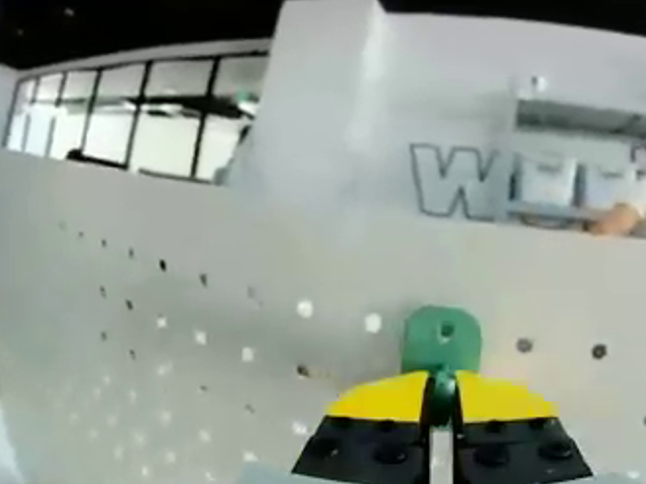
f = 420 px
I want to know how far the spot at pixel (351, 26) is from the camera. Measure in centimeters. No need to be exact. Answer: 248 cm.
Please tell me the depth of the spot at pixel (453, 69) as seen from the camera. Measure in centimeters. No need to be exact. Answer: 243 cm.
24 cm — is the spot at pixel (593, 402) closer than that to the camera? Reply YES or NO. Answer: YES.
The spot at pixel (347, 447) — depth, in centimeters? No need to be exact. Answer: 8 cm.
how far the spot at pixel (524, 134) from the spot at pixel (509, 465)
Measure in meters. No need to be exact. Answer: 2.56 m.
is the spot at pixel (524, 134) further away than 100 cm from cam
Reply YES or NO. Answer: YES.
